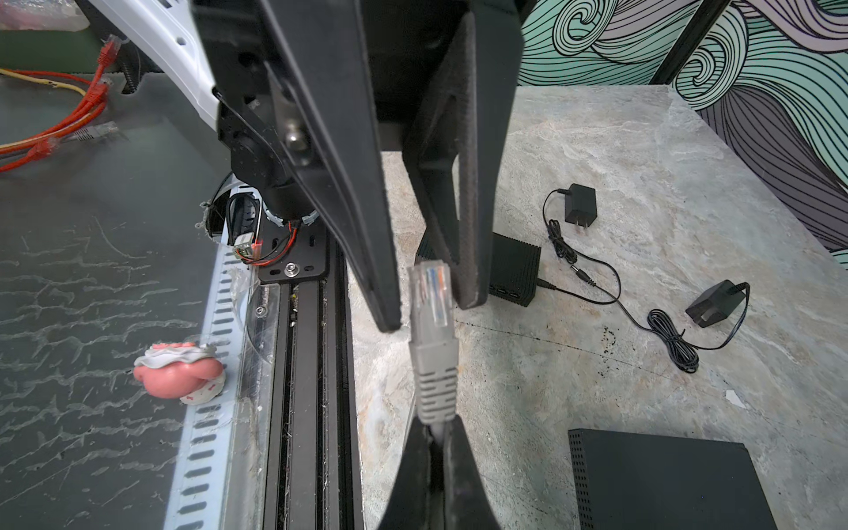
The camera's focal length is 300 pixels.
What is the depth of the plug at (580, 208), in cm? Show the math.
Physical size ~ 5.9 cm
Opposite edges: (575, 183), (584, 226)
Apparent size = sqrt((584 - 575)**2 + (226 - 183)**2) = 44 px
Distance from the camera = focal length * physical size / apparent size = 300 * 5.9 / 44 = 40.2 cm
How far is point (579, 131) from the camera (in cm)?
53.4
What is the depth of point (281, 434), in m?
0.262
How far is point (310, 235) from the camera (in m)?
0.351
